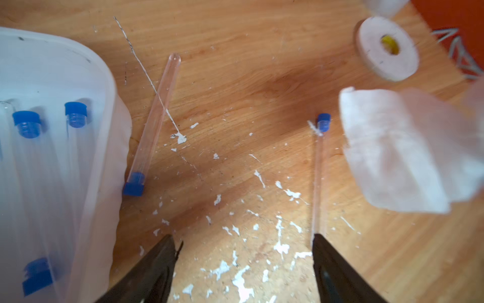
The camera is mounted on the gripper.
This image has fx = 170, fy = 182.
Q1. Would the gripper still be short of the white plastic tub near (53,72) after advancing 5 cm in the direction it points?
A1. yes

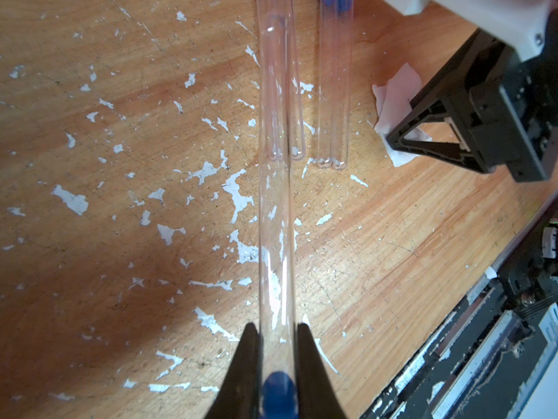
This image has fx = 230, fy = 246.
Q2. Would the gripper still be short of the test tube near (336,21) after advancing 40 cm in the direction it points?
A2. no

